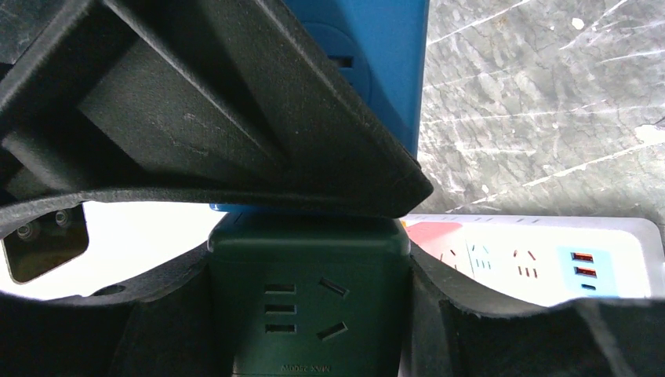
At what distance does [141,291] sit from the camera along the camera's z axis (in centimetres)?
7.4

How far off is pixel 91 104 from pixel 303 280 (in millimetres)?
66

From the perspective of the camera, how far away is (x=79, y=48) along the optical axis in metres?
0.066

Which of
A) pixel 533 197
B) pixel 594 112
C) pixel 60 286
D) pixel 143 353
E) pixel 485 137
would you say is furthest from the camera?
pixel 60 286

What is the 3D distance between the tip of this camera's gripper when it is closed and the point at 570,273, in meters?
0.190

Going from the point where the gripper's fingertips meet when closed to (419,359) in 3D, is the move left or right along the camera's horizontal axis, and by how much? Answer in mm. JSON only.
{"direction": "right", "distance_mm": 30}

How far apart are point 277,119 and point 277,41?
0.016 metres

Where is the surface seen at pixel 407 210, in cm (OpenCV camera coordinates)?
(2.0, 0.5, 8.7)

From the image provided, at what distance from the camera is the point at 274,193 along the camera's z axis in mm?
84

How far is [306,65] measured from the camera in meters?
0.073

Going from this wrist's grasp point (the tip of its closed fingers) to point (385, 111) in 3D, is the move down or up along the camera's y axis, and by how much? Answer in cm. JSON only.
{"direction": "up", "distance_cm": 3.9}

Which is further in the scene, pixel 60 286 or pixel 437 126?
pixel 60 286

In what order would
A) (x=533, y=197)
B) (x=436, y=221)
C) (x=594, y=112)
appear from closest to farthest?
1. (x=594, y=112)
2. (x=533, y=197)
3. (x=436, y=221)

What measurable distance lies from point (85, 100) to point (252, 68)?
1.50 inches

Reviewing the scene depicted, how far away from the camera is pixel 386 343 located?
0.099 meters

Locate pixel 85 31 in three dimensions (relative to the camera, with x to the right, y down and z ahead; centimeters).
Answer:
(-4.7, -3.1, 6.4)

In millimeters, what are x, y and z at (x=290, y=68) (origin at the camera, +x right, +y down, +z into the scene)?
(-9, -26, 73)

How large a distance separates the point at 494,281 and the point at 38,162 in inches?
12.13

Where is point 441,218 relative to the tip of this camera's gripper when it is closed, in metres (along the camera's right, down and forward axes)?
(0.118, 0.011, 0.197)

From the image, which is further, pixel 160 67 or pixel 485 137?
pixel 485 137

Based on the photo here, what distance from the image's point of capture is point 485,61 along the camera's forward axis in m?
0.274

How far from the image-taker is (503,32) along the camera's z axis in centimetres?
25.4

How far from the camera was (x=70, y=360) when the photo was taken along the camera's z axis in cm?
5.1

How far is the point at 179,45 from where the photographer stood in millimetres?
69

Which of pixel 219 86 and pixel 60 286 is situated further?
pixel 60 286

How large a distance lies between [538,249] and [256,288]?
0.748 ft

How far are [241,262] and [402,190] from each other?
48 millimetres
